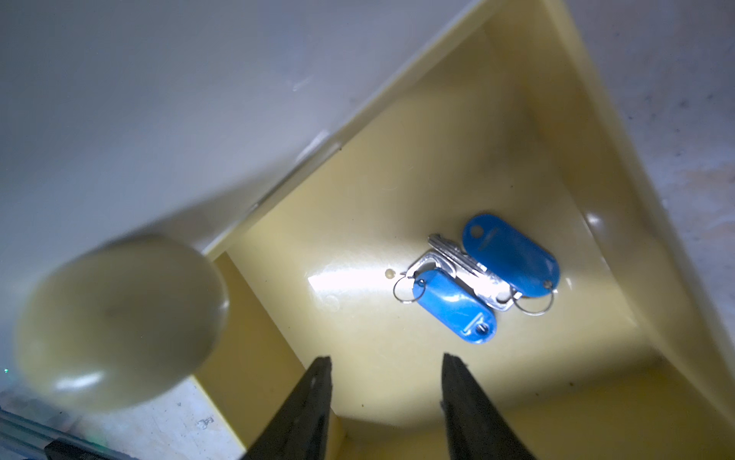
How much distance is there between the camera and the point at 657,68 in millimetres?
99

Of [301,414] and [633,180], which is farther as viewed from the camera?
[633,180]

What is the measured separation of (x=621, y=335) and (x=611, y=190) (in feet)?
0.219

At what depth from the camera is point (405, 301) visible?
0.499 feet

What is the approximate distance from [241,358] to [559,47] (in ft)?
0.710

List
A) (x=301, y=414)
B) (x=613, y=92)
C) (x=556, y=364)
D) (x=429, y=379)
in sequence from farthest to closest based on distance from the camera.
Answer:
1. (x=429, y=379)
2. (x=556, y=364)
3. (x=613, y=92)
4. (x=301, y=414)

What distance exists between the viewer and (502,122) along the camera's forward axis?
0.118 metres

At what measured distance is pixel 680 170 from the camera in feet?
0.341

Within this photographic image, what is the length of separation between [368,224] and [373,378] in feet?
0.326

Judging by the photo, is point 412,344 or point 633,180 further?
point 412,344

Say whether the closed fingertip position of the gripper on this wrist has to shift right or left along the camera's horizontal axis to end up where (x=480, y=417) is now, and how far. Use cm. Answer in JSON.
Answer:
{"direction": "right", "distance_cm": 2.5}

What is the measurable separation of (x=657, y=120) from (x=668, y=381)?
0.368ft

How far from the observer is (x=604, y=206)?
0.114 meters

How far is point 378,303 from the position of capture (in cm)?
15.8

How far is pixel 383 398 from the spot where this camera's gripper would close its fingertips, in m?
0.098

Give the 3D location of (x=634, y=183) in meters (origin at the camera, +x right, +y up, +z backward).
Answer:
(0.109, 0.016, -0.109)

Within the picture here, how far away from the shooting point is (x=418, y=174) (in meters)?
0.133

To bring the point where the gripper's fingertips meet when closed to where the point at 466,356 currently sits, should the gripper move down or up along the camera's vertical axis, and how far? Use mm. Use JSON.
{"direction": "down", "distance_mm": 21}

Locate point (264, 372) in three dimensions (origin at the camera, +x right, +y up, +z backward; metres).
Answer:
(-0.071, -0.086, -0.160)

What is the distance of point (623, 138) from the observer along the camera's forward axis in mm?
107

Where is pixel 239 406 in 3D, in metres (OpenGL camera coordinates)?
(-0.076, -0.093, -0.140)

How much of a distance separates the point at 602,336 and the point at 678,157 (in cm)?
8.1

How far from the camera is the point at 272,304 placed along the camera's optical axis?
0.182 meters

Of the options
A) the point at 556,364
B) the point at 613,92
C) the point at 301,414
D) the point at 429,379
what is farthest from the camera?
the point at 429,379

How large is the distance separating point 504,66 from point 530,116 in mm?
23

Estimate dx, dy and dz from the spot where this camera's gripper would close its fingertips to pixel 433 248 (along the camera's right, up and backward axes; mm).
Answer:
(29, 38, -45)
